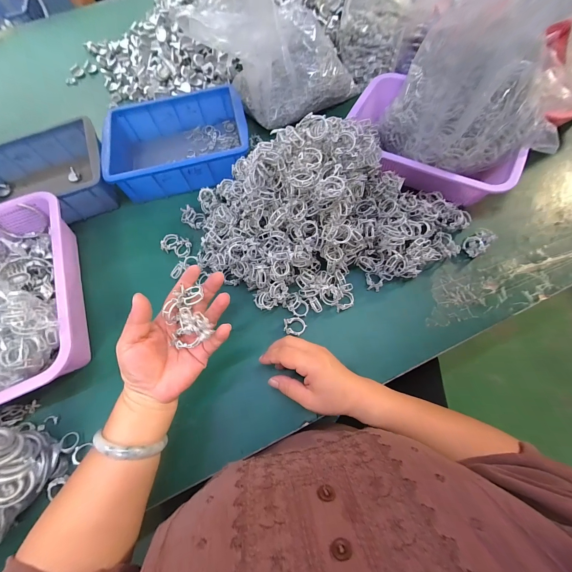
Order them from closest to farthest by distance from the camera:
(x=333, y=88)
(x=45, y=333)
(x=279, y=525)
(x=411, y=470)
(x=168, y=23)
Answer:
(x=279, y=525) < (x=411, y=470) < (x=45, y=333) < (x=333, y=88) < (x=168, y=23)

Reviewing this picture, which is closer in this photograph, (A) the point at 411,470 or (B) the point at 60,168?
(A) the point at 411,470

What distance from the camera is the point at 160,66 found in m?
0.558

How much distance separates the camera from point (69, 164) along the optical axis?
1.705ft

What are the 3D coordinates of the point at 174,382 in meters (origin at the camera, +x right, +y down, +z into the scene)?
(-0.117, 0.100, 0.274)

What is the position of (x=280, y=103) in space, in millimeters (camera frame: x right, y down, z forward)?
(-11, -336, 485)

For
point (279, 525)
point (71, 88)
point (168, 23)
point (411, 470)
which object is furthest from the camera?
point (71, 88)

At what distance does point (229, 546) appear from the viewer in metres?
0.178

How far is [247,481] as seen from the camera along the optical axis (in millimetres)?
225

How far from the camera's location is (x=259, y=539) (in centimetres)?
18.0

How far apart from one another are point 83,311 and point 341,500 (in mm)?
424

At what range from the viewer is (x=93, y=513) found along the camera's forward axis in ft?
0.762

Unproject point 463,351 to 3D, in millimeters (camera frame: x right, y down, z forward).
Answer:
(881, 323, 1306)

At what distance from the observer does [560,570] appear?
150mm

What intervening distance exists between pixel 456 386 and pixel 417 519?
1521 millimetres

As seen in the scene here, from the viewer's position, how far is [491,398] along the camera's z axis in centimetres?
130.0

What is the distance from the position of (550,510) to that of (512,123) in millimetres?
419

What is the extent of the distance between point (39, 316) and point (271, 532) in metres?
0.347

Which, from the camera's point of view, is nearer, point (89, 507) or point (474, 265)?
point (89, 507)

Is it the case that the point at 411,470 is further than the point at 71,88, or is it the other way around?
the point at 71,88

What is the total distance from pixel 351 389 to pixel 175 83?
2.202 feet

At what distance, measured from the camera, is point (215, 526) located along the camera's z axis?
0.192 meters

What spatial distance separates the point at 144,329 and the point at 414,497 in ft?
0.896
